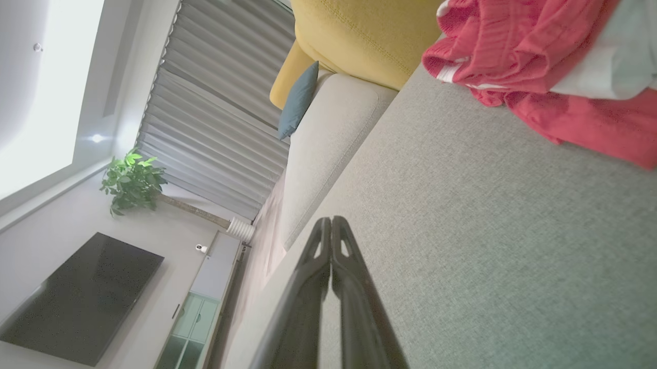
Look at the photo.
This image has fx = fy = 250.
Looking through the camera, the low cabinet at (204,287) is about 2.51 m away.
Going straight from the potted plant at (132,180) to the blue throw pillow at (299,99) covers 2.70 m.
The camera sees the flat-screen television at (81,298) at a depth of 2.03 m.
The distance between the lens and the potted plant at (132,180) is 3.13 m.
